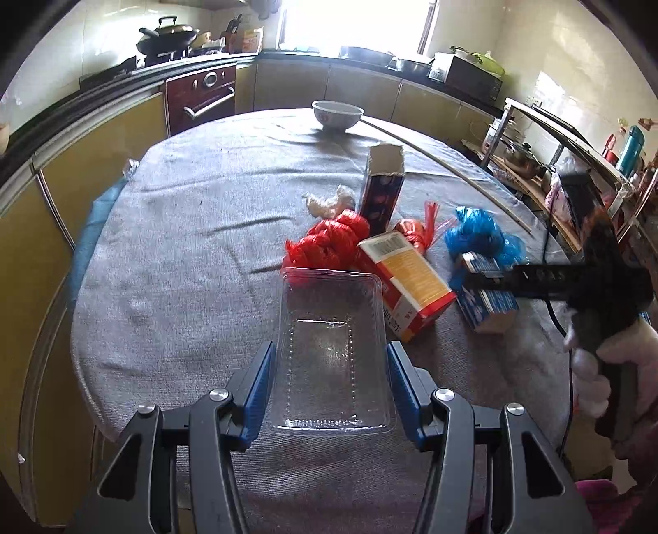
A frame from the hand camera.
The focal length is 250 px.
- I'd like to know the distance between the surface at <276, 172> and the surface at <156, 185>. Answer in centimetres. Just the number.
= 21.7
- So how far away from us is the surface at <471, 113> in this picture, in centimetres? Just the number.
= 119.4
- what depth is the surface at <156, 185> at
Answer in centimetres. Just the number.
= 33.9
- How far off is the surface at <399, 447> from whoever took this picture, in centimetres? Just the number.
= 15.9
